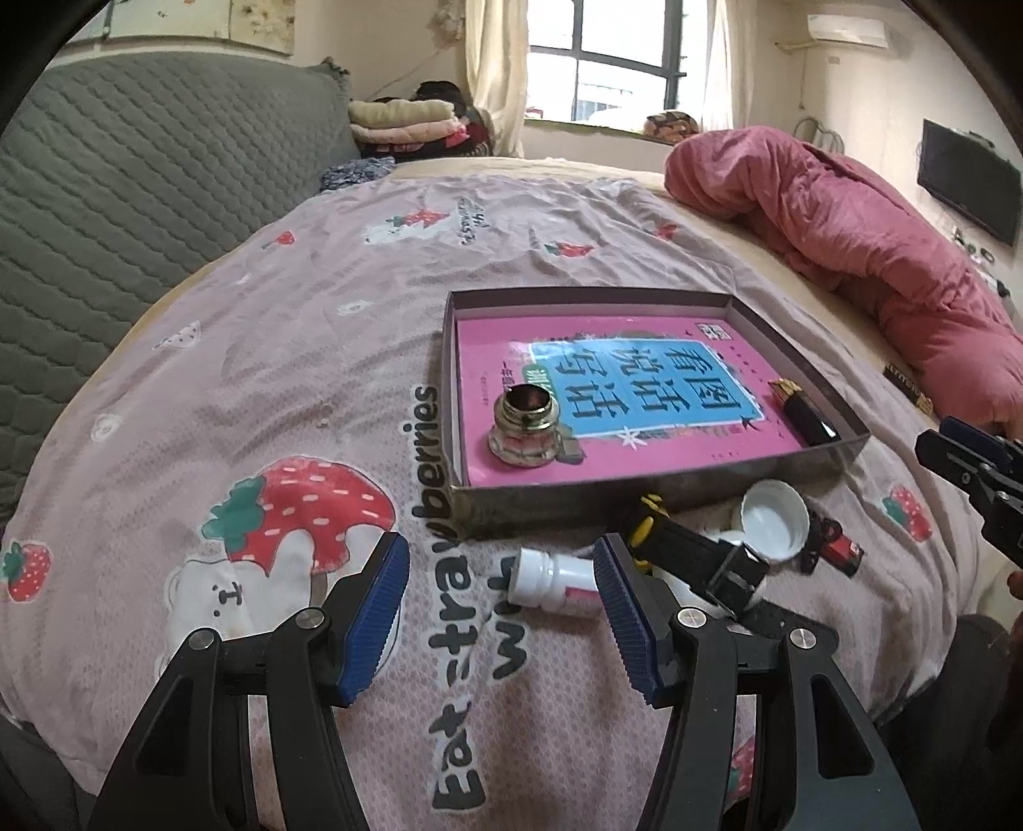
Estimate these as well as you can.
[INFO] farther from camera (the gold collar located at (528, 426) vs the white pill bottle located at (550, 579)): gold collar
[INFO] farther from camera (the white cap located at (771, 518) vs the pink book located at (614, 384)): pink book
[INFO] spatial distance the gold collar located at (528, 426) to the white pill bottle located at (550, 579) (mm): 85
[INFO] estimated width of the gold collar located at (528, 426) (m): 0.04
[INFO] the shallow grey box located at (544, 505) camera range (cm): 19
